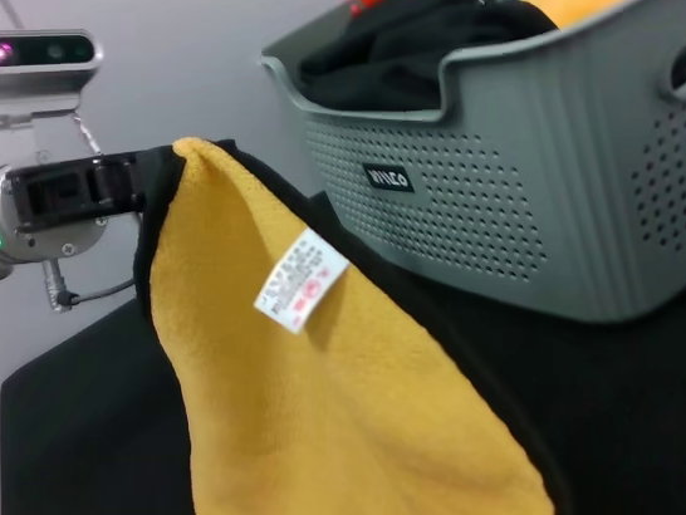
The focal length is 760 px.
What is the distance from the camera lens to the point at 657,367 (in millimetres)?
414

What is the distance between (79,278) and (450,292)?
410mm

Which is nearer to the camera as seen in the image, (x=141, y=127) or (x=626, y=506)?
(x=626, y=506)

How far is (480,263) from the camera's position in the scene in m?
0.510

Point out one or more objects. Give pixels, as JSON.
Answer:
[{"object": "towel", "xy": [343, 423]}]

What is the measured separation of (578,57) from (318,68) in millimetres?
250

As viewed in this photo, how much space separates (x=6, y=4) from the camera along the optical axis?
0.688 meters

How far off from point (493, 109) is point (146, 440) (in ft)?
1.177

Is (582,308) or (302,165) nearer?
(582,308)

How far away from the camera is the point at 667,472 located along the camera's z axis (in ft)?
1.164

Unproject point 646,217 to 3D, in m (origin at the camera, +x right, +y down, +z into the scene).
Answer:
(0.167, -0.022, 0.420)

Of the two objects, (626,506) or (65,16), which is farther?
(65,16)

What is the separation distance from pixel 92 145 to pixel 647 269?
50.7cm

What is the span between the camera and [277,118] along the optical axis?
806 mm

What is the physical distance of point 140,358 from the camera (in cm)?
69.3

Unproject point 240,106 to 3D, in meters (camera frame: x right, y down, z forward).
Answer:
(-0.105, -0.155, 0.788)

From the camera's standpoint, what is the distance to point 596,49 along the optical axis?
1.205 ft

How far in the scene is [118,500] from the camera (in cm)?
52.9
